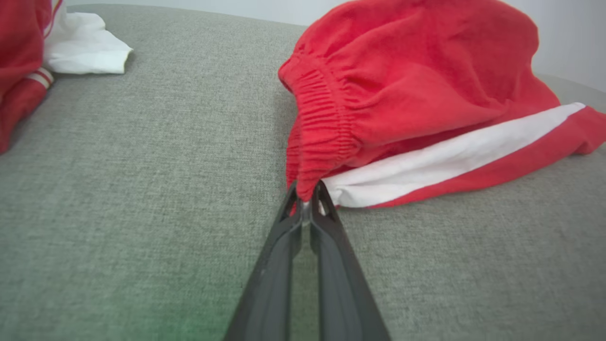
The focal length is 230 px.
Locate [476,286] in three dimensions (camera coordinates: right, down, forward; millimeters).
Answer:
(79, 55, 100)

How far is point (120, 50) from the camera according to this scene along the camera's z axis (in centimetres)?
16.0

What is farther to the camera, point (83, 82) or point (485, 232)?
point (83, 82)

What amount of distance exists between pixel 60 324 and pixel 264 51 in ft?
0.683

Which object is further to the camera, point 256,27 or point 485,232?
point 256,27

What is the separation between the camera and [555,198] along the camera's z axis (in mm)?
140

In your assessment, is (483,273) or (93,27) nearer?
(483,273)

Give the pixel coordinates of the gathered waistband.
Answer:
(327,123)

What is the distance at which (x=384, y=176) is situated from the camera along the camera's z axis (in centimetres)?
11.0

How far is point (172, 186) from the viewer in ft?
0.350

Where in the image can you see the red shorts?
(402, 85)

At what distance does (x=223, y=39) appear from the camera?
0.211 m

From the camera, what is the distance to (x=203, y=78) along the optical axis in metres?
0.161

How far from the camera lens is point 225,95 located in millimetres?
152

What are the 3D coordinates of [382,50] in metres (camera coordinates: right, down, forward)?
(0.041, -0.057, 0.114)

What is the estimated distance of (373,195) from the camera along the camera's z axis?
10.9cm

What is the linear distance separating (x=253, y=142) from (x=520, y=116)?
0.172 m

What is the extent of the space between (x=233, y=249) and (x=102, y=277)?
0.048m

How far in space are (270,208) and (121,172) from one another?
0.237 feet
